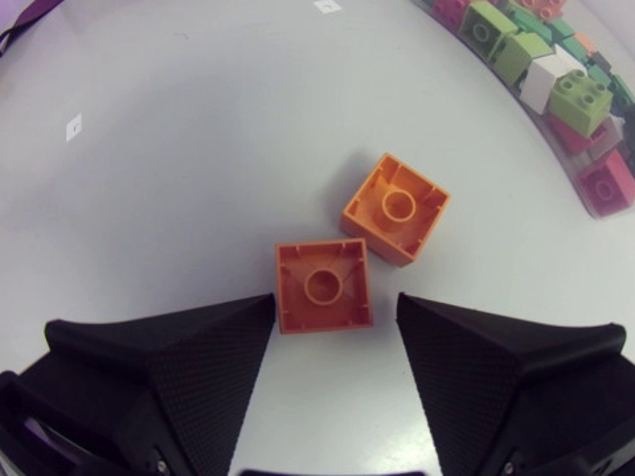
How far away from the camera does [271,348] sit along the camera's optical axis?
118mm

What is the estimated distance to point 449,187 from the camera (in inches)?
5.29

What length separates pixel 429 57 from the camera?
15.5 cm

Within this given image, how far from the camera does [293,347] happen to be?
11.8 cm

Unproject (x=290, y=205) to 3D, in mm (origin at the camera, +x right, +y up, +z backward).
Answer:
(-12, 14, -132)

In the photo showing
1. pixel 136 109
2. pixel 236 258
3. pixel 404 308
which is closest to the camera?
pixel 404 308

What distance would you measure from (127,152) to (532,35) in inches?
9.21

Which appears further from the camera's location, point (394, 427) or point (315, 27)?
point (315, 27)

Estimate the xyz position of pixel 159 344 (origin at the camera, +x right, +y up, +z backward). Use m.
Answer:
(-0.029, -0.020, -0.048)

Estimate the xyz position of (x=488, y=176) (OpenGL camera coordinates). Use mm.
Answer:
(89, 31, -136)

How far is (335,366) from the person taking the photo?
116 mm

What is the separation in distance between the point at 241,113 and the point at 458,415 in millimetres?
159

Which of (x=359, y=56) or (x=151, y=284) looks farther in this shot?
(x=359, y=56)

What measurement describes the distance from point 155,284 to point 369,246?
98 mm

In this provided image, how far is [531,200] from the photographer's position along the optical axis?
0.13 metres

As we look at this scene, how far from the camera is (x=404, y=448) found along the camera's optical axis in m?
0.11

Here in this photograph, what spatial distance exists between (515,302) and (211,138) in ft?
0.56

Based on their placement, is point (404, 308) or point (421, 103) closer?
point (404, 308)

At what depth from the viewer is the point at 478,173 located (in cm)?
13.6

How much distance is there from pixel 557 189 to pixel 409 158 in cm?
9.7

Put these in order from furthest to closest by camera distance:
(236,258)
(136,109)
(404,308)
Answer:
(136,109) → (236,258) → (404,308)

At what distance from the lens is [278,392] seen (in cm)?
11.4

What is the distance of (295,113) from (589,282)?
0.19 m
